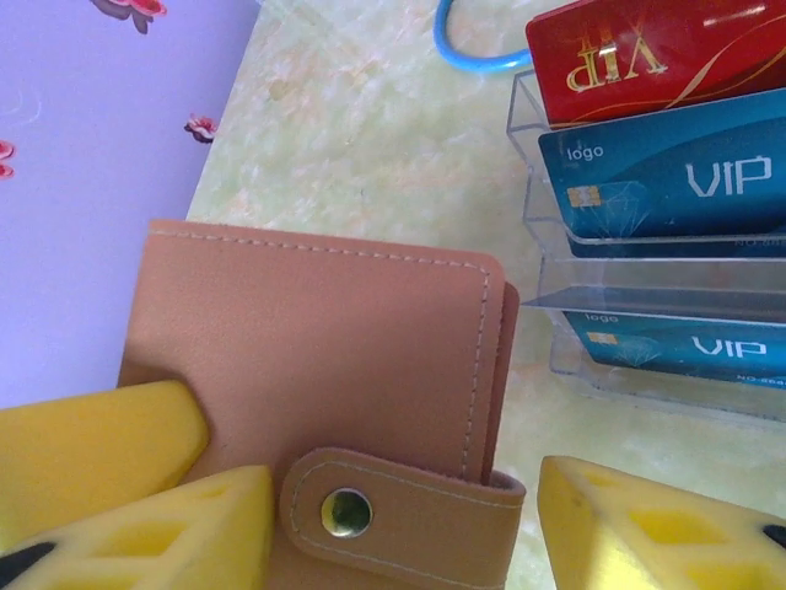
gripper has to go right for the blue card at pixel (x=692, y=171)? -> Yes.
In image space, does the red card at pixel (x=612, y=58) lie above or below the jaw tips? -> Above.
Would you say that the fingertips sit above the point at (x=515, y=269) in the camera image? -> No.
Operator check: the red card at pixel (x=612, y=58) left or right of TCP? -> right
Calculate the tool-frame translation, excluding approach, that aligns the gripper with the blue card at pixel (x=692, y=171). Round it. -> Right: 9 cm, up: 5 cm.
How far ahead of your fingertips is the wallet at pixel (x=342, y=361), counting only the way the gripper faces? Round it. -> About 1 cm.
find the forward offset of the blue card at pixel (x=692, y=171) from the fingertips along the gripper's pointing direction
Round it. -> Roughly 8 cm.
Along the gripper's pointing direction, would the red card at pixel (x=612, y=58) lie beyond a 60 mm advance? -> Yes.
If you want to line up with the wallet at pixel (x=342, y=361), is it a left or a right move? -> left
